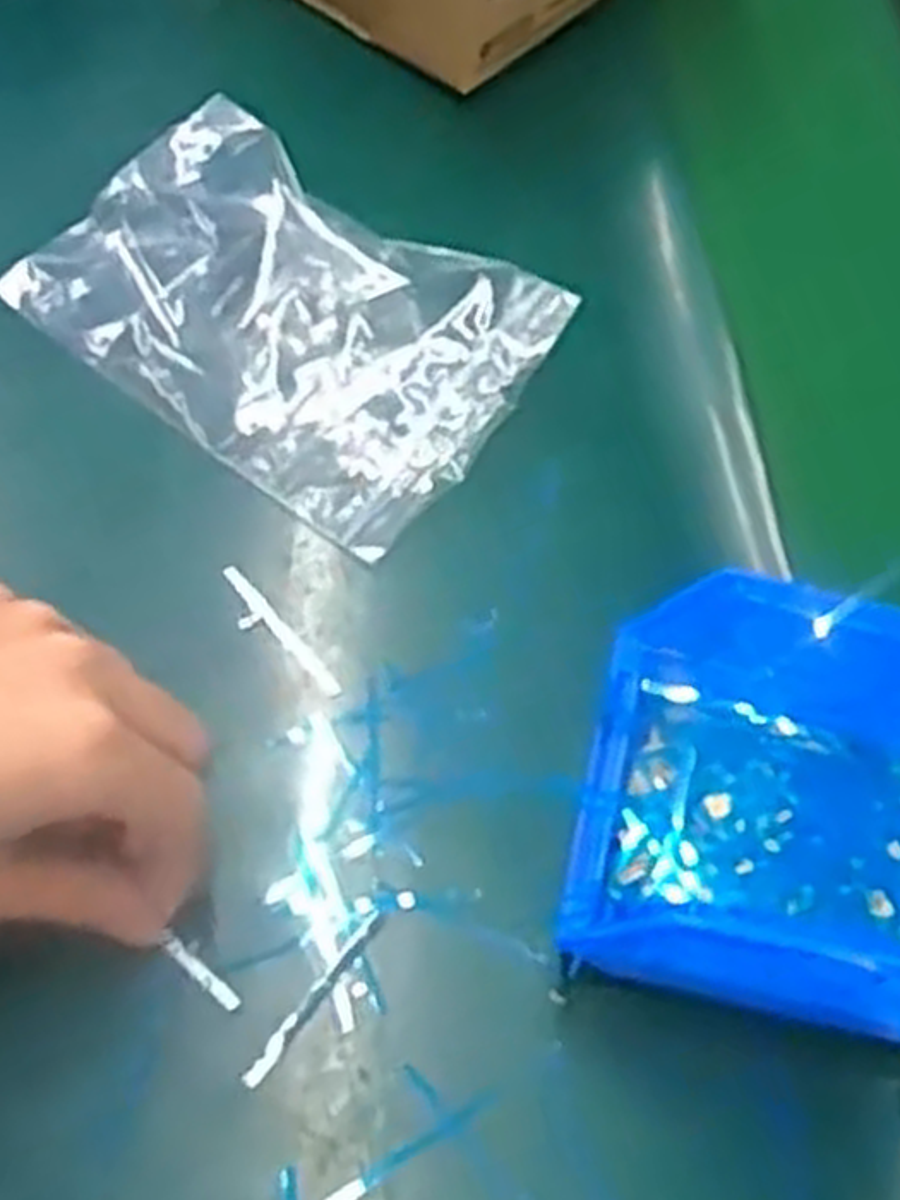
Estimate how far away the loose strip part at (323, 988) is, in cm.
38.5
